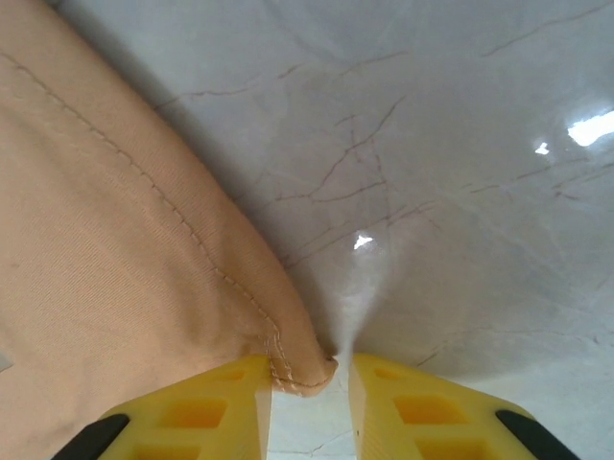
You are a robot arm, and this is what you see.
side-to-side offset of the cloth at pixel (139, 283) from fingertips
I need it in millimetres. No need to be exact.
left by 38
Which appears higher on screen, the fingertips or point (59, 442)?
the fingertips
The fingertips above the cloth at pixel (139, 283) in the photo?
no
